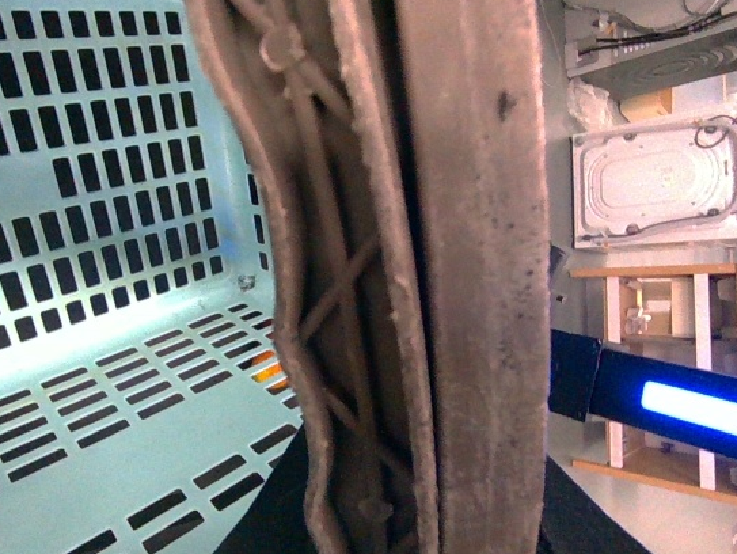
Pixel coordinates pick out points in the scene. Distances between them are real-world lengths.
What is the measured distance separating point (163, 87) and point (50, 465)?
21.1cm

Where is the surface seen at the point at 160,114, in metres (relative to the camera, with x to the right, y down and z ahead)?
(-0.123, -0.096, 0.316)

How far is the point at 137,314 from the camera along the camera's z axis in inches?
13.15

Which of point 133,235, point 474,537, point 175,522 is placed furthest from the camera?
point 133,235

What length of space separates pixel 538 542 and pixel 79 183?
30.5cm

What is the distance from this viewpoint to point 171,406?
0.271 metres

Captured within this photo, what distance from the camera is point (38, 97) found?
0.271 metres

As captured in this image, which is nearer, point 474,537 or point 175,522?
point 474,537

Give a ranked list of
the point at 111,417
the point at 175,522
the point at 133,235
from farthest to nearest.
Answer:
1. the point at 133,235
2. the point at 111,417
3. the point at 175,522

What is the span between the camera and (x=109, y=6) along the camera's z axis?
28.2 cm

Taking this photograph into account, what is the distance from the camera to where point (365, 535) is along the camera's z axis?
0.230ft

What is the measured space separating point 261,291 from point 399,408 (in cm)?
30.0

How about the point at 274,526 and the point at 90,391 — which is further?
the point at 90,391

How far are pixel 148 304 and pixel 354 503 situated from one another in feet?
0.992

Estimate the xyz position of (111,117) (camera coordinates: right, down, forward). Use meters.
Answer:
(-0.144, -0.090, 0.299)

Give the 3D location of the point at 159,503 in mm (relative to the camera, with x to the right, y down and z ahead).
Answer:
(-87, 94, 220)

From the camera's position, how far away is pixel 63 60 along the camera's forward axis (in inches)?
10.82

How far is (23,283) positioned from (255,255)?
5.43 inches

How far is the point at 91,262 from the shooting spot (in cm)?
31.2

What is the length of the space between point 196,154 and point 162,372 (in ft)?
0.451

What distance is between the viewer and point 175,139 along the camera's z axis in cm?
32.7

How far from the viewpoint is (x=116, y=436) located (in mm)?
253

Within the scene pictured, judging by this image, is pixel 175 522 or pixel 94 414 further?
pixel 94 414
